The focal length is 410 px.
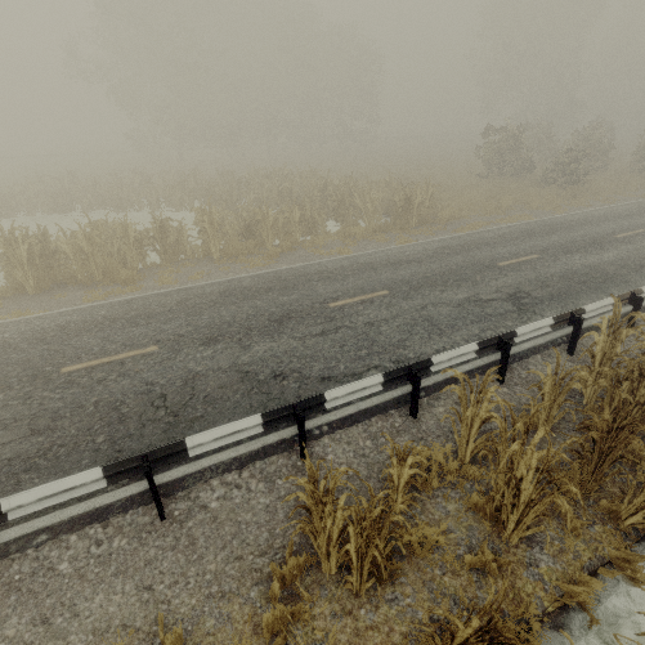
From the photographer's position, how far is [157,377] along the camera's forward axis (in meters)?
7.77

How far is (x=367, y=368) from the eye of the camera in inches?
310

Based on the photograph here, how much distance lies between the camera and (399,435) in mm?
6505

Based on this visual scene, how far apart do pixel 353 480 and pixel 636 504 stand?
3.48m

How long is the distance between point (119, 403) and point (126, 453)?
1.29 m

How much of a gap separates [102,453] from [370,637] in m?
4.46

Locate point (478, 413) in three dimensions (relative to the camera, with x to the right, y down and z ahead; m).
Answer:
(2.11, 1.24, 5.48)

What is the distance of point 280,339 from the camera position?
8.92 m

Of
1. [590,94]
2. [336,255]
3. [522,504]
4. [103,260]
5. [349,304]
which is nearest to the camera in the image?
[522,504]

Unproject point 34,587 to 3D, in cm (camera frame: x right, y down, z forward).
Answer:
(-322, 297, 462)

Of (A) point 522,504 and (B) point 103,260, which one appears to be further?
(B) point 103,260

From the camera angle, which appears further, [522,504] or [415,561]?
[415,561]

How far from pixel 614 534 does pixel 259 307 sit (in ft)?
26.7

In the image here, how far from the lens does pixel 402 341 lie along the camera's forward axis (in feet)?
28.6

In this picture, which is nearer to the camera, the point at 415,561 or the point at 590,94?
the point at 415,561

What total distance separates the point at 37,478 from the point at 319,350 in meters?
5.00

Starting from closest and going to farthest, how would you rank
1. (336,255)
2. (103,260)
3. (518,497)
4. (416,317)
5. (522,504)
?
(522,504) < (518,497) < (416,317) < (103,260) < (336,255)

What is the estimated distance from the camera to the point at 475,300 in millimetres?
10359

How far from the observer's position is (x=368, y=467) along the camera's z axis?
595 centimetres

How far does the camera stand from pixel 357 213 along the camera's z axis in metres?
18.6
